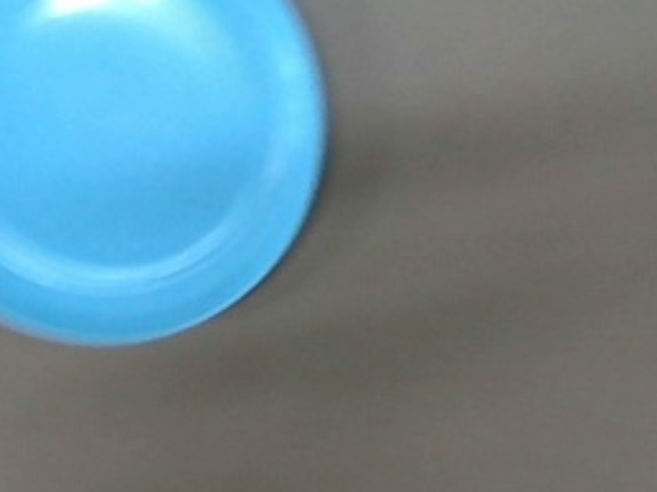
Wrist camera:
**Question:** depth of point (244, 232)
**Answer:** ~0.449 m

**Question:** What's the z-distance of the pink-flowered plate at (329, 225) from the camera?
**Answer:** I don't see a pink-flowered plate.

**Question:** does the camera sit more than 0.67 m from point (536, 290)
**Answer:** no

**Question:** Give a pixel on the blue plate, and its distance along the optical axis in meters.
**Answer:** (84, 110), 0.441 m

